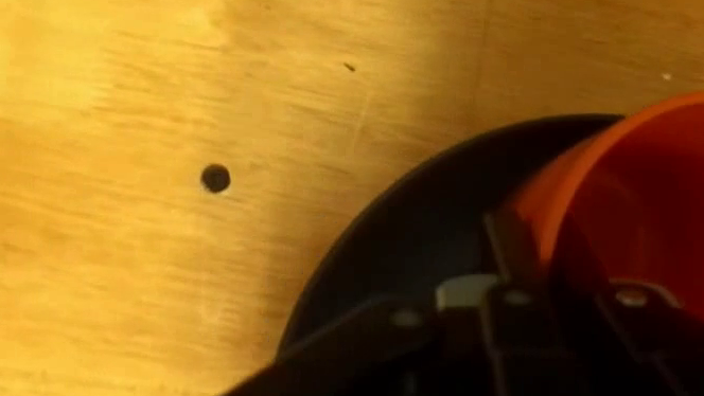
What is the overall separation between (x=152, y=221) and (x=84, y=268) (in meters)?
0.026

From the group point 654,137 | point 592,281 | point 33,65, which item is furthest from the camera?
point 33,65

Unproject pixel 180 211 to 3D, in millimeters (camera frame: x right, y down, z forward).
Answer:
(-56, 4, 257)

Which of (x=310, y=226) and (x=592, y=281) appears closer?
(x=592, y=281)

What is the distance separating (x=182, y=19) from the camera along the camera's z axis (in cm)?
25.7

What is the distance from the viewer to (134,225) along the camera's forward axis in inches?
10.11

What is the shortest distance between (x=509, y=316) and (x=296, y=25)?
16.2 cm

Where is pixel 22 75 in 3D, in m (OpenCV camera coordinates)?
(-0.106, -0.040, 0.256)

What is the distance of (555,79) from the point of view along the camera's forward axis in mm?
260

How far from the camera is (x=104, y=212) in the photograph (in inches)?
10.10

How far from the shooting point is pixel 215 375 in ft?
0.844

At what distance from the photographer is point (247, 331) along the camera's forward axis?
0.257 m

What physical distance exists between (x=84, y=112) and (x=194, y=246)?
56 millimetres

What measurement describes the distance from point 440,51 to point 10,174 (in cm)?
14.5

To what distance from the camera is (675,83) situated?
261 millimetres

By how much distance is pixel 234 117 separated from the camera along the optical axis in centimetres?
25.7

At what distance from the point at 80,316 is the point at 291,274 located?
0.226ft

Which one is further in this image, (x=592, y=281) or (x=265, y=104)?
(x=265, y=104)

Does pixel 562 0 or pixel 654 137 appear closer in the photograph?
pixel 654 137

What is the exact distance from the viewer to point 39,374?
0.841 feet

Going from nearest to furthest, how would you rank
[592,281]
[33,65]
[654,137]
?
[592,281] < [654,137] < [33,65]

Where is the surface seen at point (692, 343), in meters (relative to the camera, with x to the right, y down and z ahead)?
(0.048, 0.021, 0.109)

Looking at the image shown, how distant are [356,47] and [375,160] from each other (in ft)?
0.126
